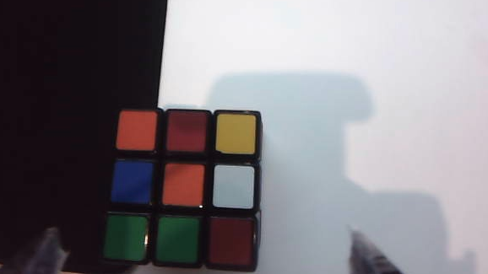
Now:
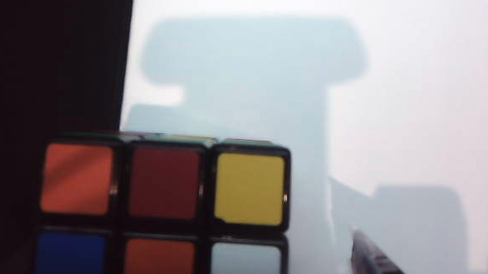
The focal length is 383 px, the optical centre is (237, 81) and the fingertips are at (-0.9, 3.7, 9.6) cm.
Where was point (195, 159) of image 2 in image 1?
[204, 117]
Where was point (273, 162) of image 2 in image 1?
[249, 117]
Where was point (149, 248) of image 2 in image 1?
[178, 169]
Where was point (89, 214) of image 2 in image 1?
[144, 150]
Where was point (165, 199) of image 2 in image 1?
[187, 141]
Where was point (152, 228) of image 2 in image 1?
[180, 158]
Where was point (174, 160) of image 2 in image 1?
[192, 119]
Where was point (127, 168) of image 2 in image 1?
[165, 124]
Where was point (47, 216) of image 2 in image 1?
[120, 151]
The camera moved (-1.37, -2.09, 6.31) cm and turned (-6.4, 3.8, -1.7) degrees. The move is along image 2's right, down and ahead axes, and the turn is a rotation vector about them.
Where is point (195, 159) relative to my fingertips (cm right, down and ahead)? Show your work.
Match in image 1: (204, 117)
Lens distortion: small
Corrected for the turn = (204, 117) rotated by (6.4, -3.8, 1.7) degrees = (178, 73)
Shift in y = 73 - 159 = -86 px
Pixels from centre = 73 - 81 = -8 px
Depth = (focal length × move down - pixels from centre × move ahead) / shift = (383 × (-2.09) - (-8) × 6.31) / (-86) = (-800.47 - (-50.48)) / (-86) = -749.99 / (-86) = 8.7 cm
Right of the camera = (x - centre x) × depth / focal length = (195 - 237) × 8.7 / 383 = -1.0 cm
Down from the camera = (y - centre y) × depth / focal length = (159 - 81) × 8.7 / 383 = 1.8 cm
Offset = (right, down, depth) - fingertips = (-1.0, 1.8, 8.7) - (-0.9, 3.7, 9.6) = (-0.1, -1.9, -0.9) cm
If I closed now, would that point be between the fingertips? no
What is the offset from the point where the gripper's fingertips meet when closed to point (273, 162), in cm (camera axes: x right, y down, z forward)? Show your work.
Match in image 1: (249, 117)
Lens distortion: small
Corrected for the turn = (249, 117) rotated by (6.4, -3.8, 1.7) degrees = (223, 74)
Shift in y = 74 - 162 = -88 px
Pixels from centre = 74 - 81 = -7 px
Depth = (focal length × move down - pixels from centre × move ahead) / shift = (383 × (-2.09) - (-7) × 6.31) / (-88) = (-800.47 - (-44.17)) / (-88) = -756.3 / (-88) = 8.6 cm
Right of the camera = (x - centre x) × depth / focal length = (273 - 237) × 8.6 / 383 = 0.8 cm
Down from the camera = (y - centre y) × depth / focal length = (162 - 81) × 8.6 / 383 = 1.8 cm
Offset = (right, down, depth) - fingertips = (0.8, 1.8, 8.6) - (-0.9, 3.7, 9.6) = (1.7, -1.9, -1.0) cm
If I closed now, would that point be between the fingertips? no
